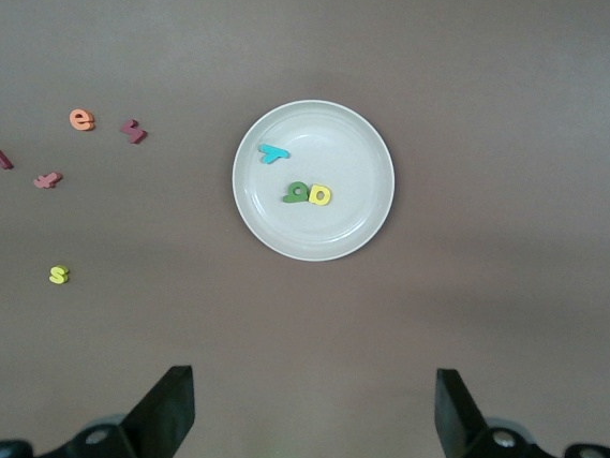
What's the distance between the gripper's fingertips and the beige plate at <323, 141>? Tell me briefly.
Estimated at 15.4 inches.
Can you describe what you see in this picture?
A pale round plate holding three small colourful letter-shaped pieces sits on a plain grey-brown surface, with more such pieces scattered to the left and two dark gripper fingers at the bottom edge.
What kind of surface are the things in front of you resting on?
They are on a plain, smooth, grey-brown surface.
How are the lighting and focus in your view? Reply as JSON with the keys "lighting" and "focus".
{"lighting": "soft and fairly even, slightly dim", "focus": "mostly sharp"}
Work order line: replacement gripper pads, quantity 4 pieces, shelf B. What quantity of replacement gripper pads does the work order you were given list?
The work order lists 4 pieces.
